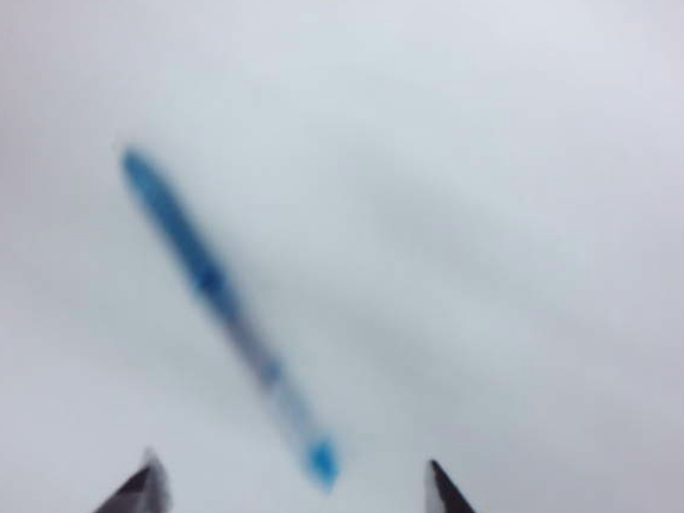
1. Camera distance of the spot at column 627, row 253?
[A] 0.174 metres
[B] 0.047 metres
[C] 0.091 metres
A
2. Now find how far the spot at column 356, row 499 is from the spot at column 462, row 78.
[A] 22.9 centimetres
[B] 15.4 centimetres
B
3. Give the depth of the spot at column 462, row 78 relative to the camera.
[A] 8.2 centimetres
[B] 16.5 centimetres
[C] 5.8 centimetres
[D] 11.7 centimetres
B
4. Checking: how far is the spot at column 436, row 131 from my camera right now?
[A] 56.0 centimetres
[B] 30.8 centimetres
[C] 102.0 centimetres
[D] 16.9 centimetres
D
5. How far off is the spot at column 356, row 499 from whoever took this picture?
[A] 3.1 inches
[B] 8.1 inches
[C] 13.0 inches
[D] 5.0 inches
B
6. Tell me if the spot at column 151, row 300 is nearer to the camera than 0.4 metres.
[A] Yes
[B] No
A
